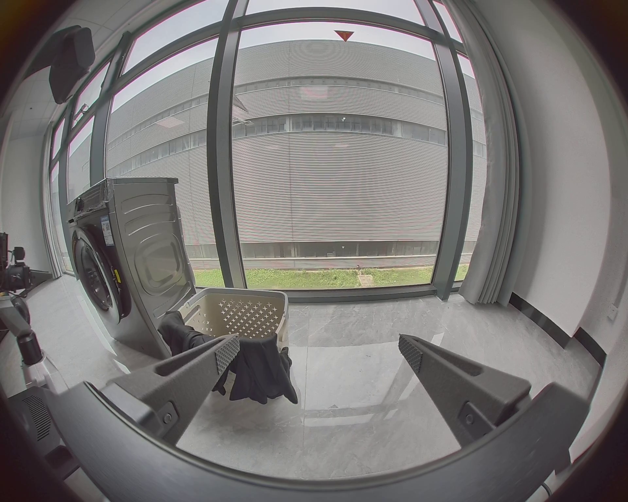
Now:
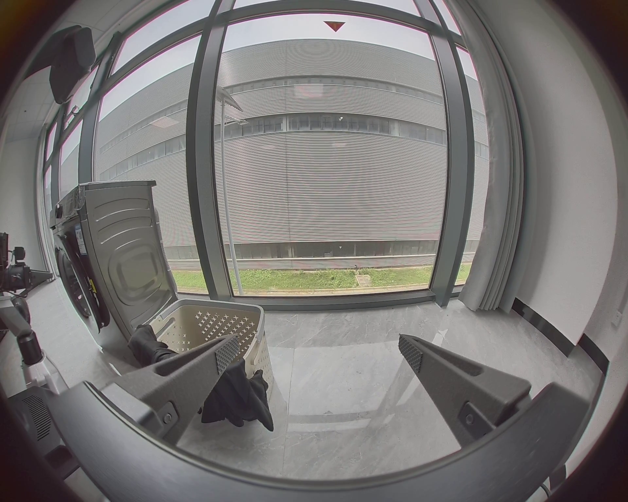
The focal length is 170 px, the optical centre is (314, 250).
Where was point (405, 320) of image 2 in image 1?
[409, 311]
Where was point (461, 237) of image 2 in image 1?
[460, 235]
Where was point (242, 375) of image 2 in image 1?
[274, 348]
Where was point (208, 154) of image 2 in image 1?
[227, 155]
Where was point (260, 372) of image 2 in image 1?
[286, 348]
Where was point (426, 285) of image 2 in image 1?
[427, 282]
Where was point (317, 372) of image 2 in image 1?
[330, 356]
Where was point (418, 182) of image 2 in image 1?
[421, 184]
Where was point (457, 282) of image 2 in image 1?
[457, 279]
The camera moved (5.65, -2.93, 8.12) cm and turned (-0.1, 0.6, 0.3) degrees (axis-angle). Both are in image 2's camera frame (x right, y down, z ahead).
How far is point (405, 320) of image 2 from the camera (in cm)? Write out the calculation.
Same point in image 1: (409, 311)
Lens distortion: too large to triangulate
Depth by eye ≈ 89.8 cm
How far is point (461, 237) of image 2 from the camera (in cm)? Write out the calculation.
Same point in image 1: (460, 235)
Lens distortion: too large to triangulate
Depth by eye ≈ 80.8 cm
